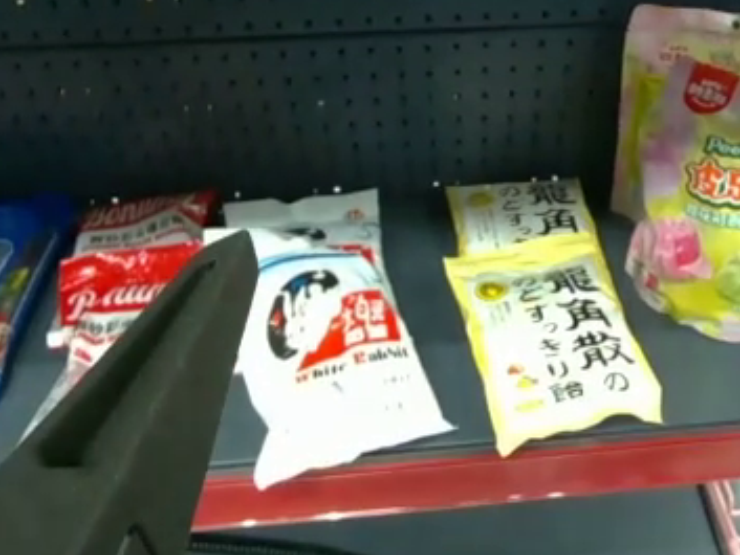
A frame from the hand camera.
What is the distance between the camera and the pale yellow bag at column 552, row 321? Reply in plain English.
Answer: The z-distance from the camera to the pale yellow bag at column 552, row 321 is 506 mm.
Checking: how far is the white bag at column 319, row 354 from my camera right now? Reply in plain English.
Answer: The camera is separated from the white bag at column 319, row 354 by 486 mm.
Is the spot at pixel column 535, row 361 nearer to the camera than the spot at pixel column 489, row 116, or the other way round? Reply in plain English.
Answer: In the comparison between the spot at pixel column 489, row 116 and the spot at pixel column 535, row 361, the closer to the camera is the spot at pixel column 535, row 361.
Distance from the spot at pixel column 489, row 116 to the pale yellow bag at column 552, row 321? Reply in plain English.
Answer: A straight line from the pale yellow bag at column 552, row 321 to the spot at pixel column 489, row 116 would be 198 mm long.
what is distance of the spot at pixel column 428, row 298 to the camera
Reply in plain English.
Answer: The camera sees the spot at pixel column 428, row 298 at a depth of 559 mm.
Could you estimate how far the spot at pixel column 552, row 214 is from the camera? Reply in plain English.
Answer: From the viewpoint of this photo, the spot at pixel column 552, row 214 is 591 mm away.
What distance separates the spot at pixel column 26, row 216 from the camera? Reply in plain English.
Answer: In this image, the depth of the spot at pixel column 26, row 216 is roughly 639 mm.
